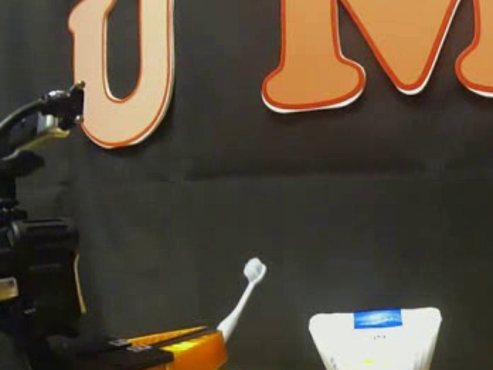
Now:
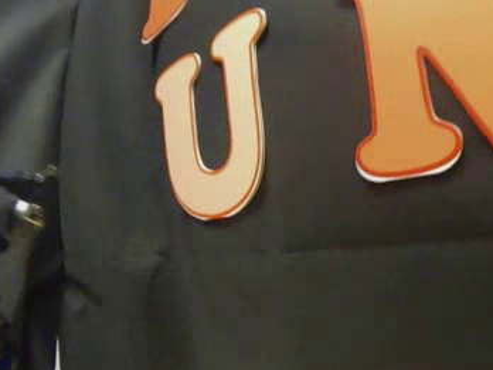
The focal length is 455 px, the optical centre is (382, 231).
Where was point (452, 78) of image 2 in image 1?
[362, 21]
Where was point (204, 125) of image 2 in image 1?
[115, 55]
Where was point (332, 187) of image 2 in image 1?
[236, 116]
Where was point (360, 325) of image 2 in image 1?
[257, 251]
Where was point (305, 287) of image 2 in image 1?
[205, 215]
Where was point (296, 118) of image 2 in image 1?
[207, 51]
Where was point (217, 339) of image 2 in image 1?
[119, 270]
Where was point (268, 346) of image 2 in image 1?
[168, 275]
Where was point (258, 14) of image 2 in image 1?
out of view
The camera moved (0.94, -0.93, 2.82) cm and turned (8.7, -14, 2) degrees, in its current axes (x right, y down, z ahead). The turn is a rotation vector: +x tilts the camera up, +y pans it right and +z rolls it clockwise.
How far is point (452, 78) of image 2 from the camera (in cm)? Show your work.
Same point in image 1: (362, 21)
Lens distortion: too large to triangulate
Estimated depth ≈ 39.2 cm
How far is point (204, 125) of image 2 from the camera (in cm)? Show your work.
Same point in image 1: (115, 55)
Lens distortion: too large to triangulate
Estimated depth ≈ 61.1 cm
